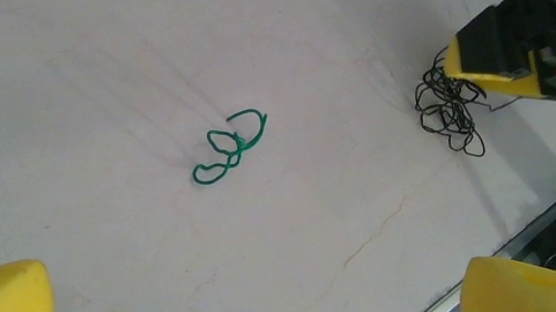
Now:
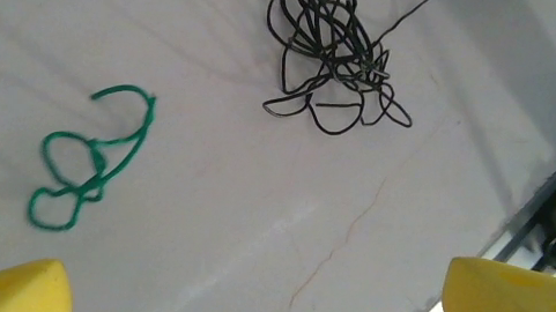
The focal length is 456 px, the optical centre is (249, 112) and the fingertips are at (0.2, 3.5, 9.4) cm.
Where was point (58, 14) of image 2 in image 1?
[212, 74]
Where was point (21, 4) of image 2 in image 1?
[194, 67]
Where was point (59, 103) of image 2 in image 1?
[210, 120]
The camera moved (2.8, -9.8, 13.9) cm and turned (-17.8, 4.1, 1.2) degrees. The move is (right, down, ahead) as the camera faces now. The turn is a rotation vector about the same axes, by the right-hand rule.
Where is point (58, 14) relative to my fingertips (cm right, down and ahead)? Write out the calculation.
Same point in image 1: (212, 74)
Lens distortion: small
Without the rotation = (212, 74) rotated by (17.8, -4.1, -1.2) degrees = (172, -77)
Disparity in x = 172 − 58 = 114 px
Pixels from centre = 172 − 249 = -77 px
Depth = (focal length × move right − pixels from centre × move ahead) / disparity = (456 × 2.8 − (-77) × 13.9) / 114 = (1276.8 − (-1070.3)) / 114 = 2347.1 / 114 = 20.6 cm
Right of the camera = (x − centre x) × depth / focal length = (58 − 249) × 20.6 / 456 = -8.6 cm
Down from the camera = (y − centre y) × depth / focal length = (14 − 112) × 20.6 / 456 = -4.4 cm
From the fingertips = (right, down, depth) − fingertips = (-8.6, -4.4, 20.6) − (0.2, 3.5, 9.4) = (-8.8, -7.9, 11.2) cm
Is that point where the fingertips would close? no
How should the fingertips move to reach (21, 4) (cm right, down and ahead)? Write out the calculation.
Same point in image 1: (194, 67)
Lens distortion: small
Without the rotation = (194, 67) rotated by (17.8, -4.1, -1.2) degrees = (152, -86)
Disparity in x = 152 − 21 = 131 px
Pixels from centre = 152 − 249 = -97 px
Depth = (focal length × move right − pixels from centre × move ahead) / disparity = (456 × 2.8 − (-97) × 13.9) / 131 = (1276.8 − (-1348.3)) / 131 = 2625.1 / 131 = 20.0 cm
Right of the camera = (x − centre x) × depth / focal length = (21 − 249) × 20.0 / 456 = -10.0 cm
Down from the camera = (y − centre y) × depth / focal length = (4 − 112) × 20.0 / 456 = -4.7 cm
From the fingertips = (right, down, depth) − fingertips = (-10.0, -4.7, 20.0) − (0.2, 3.5, 9.4) = (-10.2, -8.2, 10.6) cm
Is that point where the fingertips would close? no
